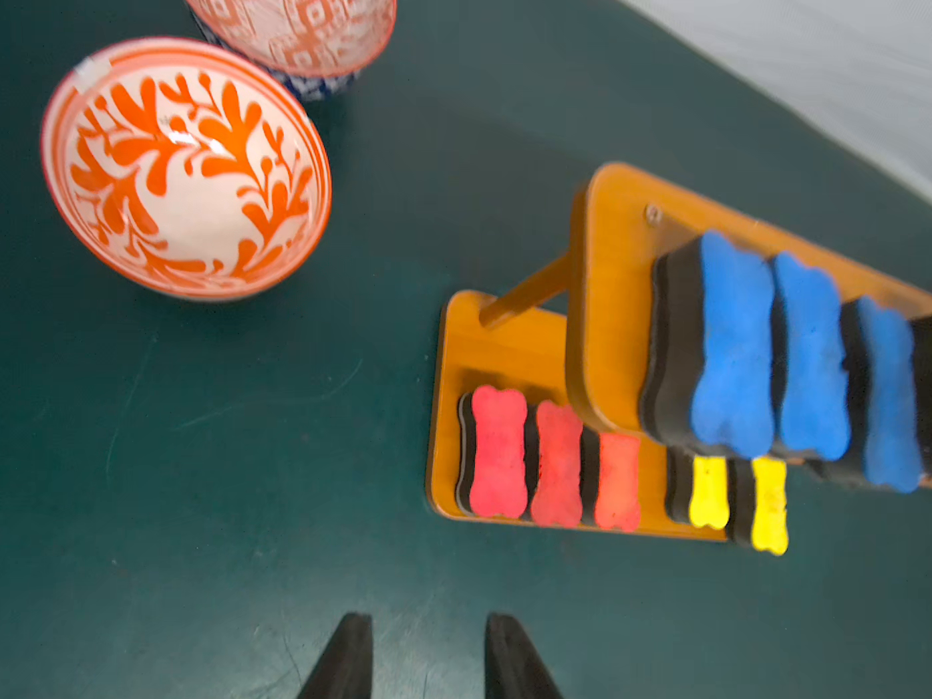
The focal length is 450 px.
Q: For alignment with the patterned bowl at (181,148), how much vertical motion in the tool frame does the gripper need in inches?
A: Up by 3.4 inches
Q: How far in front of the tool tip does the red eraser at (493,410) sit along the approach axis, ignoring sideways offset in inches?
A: 6.7 inches
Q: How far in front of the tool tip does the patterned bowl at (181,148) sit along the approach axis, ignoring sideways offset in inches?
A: 7.6 inches
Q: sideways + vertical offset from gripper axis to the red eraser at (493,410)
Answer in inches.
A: Right by 1.5 inches / down by 1.7 inches
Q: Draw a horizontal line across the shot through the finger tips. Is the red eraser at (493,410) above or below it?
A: Above
